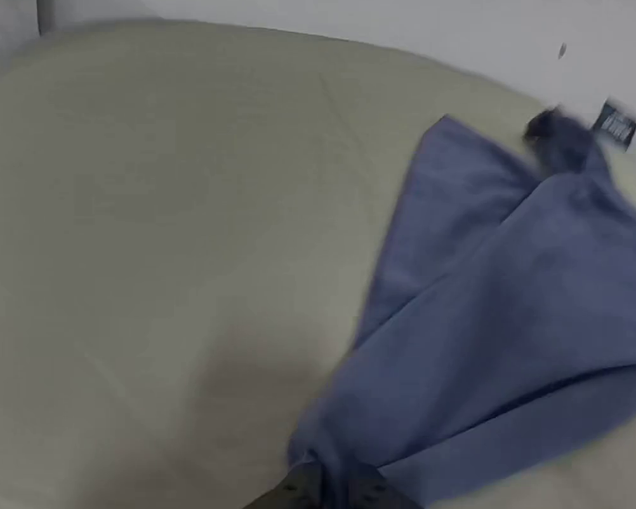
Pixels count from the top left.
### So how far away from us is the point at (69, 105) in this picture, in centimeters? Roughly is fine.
32 cm.

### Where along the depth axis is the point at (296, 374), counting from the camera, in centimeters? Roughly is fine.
14 cm.

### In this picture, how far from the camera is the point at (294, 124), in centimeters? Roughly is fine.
32 cm.

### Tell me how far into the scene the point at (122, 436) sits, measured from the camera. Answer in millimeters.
111 mm.

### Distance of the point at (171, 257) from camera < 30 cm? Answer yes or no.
Yes.

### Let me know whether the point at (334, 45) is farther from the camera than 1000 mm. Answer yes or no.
No.

